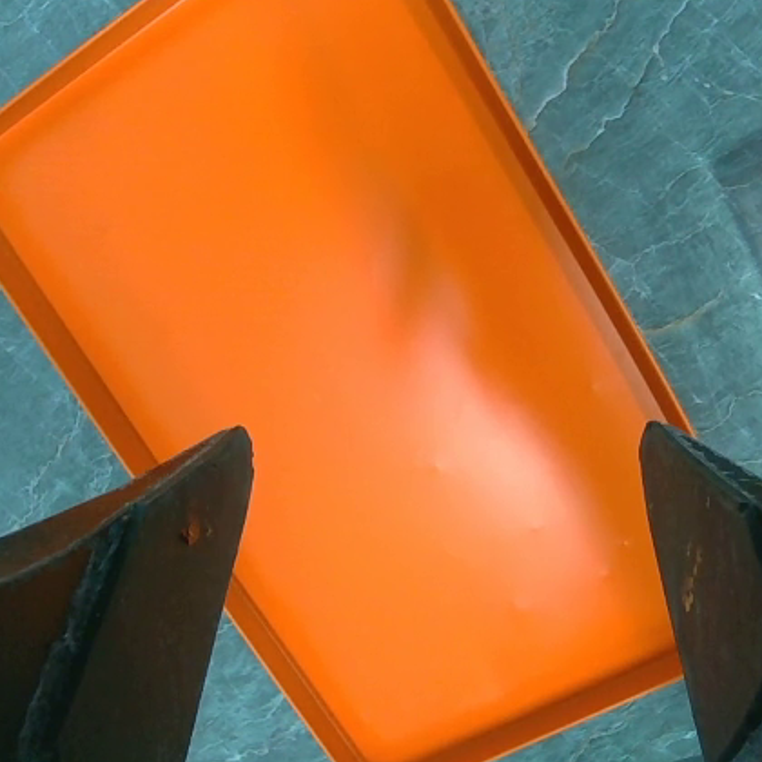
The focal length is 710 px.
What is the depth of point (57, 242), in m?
0.281
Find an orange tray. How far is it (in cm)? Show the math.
Position in the image: (271, 213)
Edge pixels: (135, 7), (615, 702)
Apparent size = √((615 - 135)² + (702 - 7)²) = 845 px
Physical size ≈ 33.2 cm
Depth = focal length × physical size / apparent size = 710 × 33.2 / 845 = 27.9 cm
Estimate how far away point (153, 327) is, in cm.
28.5
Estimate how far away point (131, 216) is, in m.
0.276
